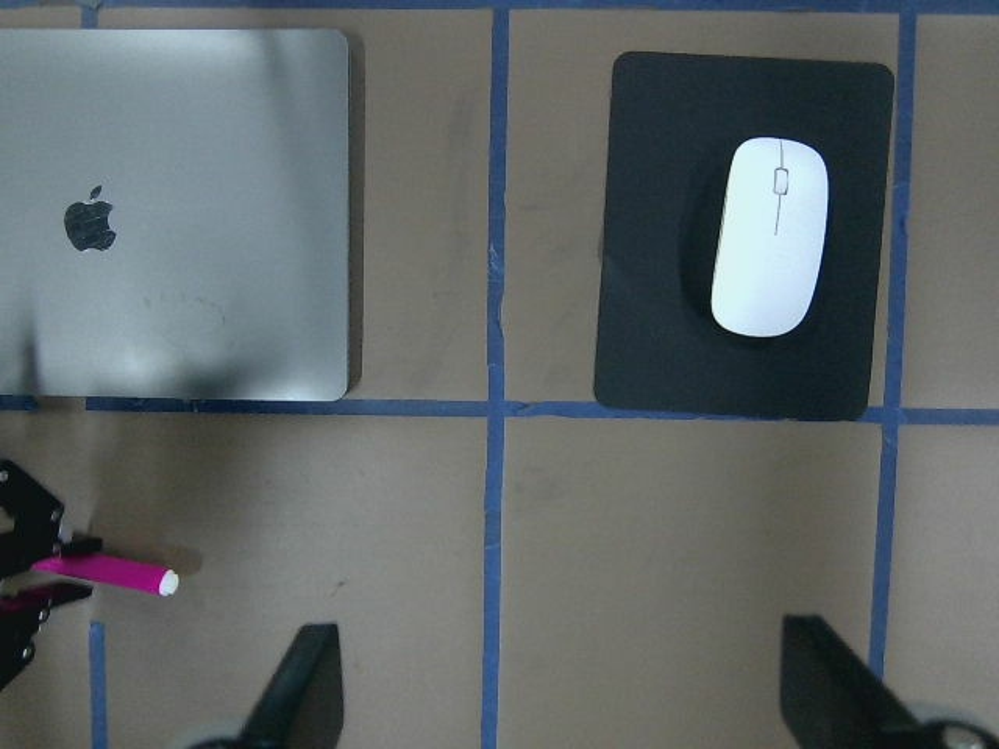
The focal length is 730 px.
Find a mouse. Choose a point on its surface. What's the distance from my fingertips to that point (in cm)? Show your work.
Where the fingertips would meet: pixel (556, 635), depth ≈ 16.0 cm
Mouse: pixel (771, 234), depth ≈ 40.6 cm
Ahead = object depth − fingertip depth = 40.6 − 16.0 = 24.6 cm
Right of the fingertips ≈ 13.9 cm
Down from the fingertips ≈ -13.6 cm
Straight-line distance = √(ahead² + right² + down²) = √(24.6² + 13.9² + (-13.6)²) = 31.4 cm
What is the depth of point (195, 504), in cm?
44.7
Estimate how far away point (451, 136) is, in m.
0.428
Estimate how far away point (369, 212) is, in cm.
43.2
